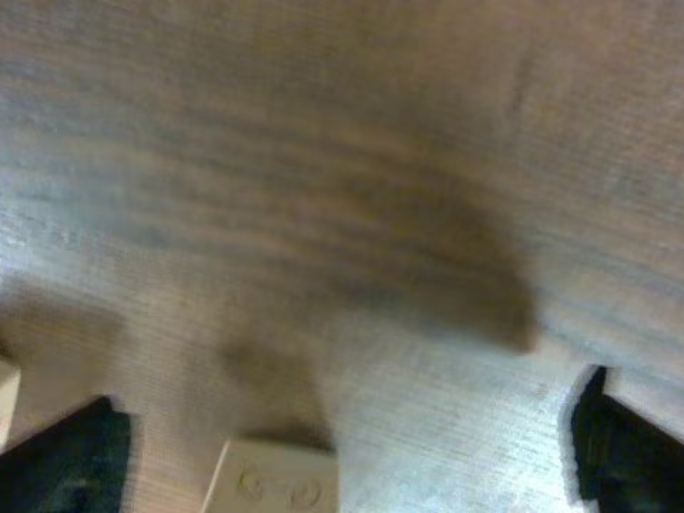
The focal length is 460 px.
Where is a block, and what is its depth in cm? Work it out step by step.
Pixel: (275, 478)
Endpoints: (214, 475), (337, 475)
Span in the image = 337 - 214 = 123 px
True span ≈ 3.0 cm
Depth = focal length × true span / span in the image = 460 × 3.0 / 123 = 11.2 cm
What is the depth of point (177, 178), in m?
0.101
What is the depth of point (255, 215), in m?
0.103
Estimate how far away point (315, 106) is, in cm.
9.7
